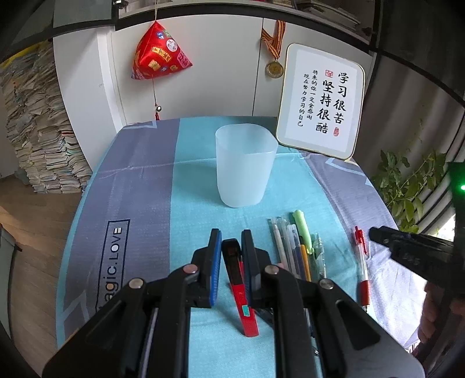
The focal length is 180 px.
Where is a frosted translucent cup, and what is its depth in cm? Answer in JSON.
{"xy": [246, 147], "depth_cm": 23.1}
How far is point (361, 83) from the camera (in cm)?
27.0
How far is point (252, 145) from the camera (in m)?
0.226
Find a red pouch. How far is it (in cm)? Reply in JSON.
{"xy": [159, 57], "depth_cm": 34.5}
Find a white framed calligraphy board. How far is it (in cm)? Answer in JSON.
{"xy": [322, 99], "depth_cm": 30.7}
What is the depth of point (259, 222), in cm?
23.6
